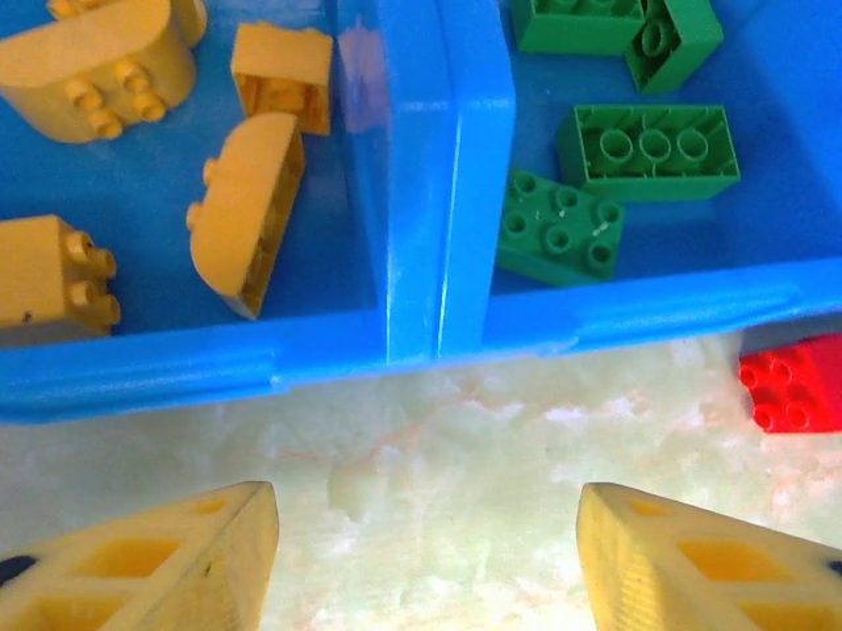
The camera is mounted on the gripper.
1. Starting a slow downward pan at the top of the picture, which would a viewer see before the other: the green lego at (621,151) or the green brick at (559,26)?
the green brick
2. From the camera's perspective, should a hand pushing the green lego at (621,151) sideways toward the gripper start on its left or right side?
right
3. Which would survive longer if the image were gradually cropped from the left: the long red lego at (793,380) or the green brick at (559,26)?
the long red lego
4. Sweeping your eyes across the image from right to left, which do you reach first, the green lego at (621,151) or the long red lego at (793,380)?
the long red lego
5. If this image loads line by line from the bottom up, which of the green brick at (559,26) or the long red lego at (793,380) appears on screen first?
the long red lego
